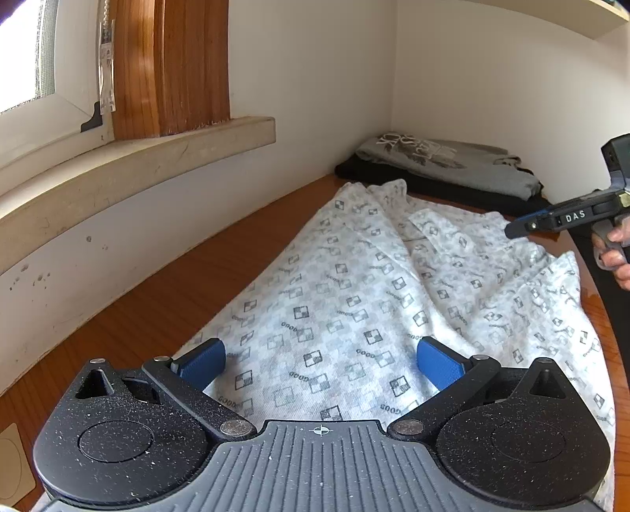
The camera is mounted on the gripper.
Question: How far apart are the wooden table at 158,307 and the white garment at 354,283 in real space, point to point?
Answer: 0.15 m

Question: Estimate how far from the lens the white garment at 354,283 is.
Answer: 0.20 m

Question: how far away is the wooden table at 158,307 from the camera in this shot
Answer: 0.20 m

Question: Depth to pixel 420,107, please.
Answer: 0.64 m

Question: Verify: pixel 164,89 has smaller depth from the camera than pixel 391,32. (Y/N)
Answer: Y

